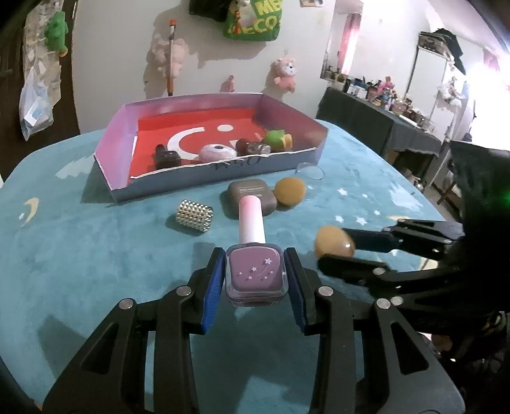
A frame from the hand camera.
Prompt: Suppose the purple nail polish bottle @ [255, 275] is dragged straight away from the orange puff. Which way does it move in the camera's view, left or right?
Response: left

Prompt: To approach the orange puff, should a gripper at the image's centre head left or right in the picture?
Response: right

Prompt: Does the purple nail polish bottle @ [255, 275] fail to be nearer the camera than the studded silver cylinder @ [194, 215]?
Response: no

